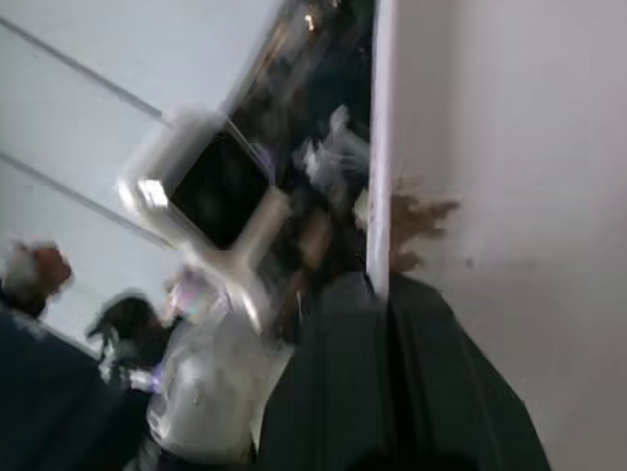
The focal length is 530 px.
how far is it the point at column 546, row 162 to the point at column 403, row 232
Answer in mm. That's roughly 34 mm.
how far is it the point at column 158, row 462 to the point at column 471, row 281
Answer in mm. That's roughly 244 mm.
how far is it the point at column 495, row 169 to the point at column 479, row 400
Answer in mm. That's roughly 57 mm.
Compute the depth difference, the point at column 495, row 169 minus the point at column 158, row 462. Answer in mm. Approximately -180 mm.
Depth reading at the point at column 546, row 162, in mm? It's roughly 107 mm from the lens.
